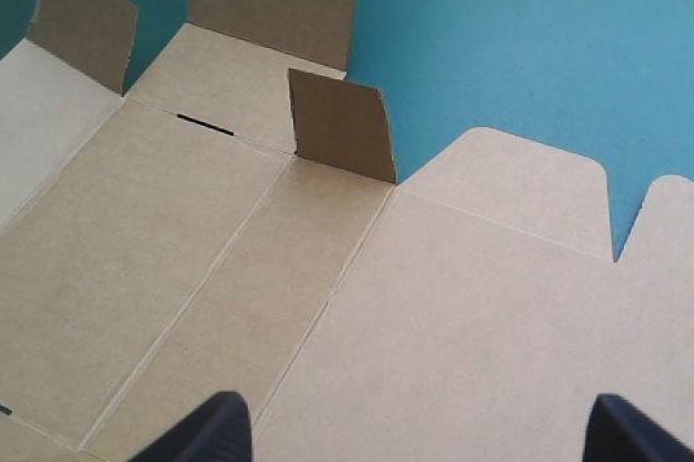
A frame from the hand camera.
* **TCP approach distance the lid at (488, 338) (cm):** 30.8
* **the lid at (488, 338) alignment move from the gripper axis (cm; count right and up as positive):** 5.5, -13.4
